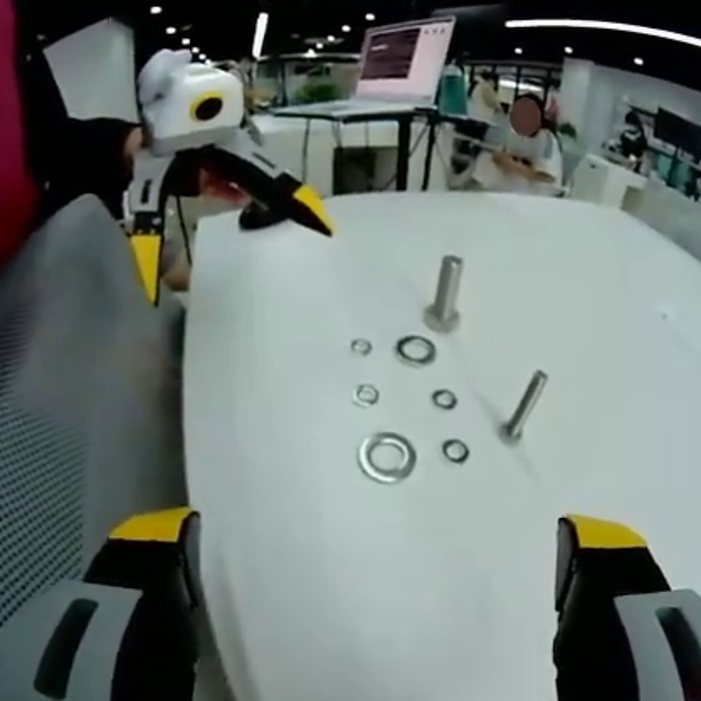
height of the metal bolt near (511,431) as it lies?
roughly 6 centimeters
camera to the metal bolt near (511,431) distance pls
roughly 23 centimeters
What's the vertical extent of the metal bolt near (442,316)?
roughly 7 centimeters
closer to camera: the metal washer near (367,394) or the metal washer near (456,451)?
the metal washer near (456,451)
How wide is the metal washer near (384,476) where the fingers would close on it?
roughly 4 centimeters
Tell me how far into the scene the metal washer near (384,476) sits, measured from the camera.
roughly 21 centimeters
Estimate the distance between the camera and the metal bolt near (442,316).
roughly 31 centimeters
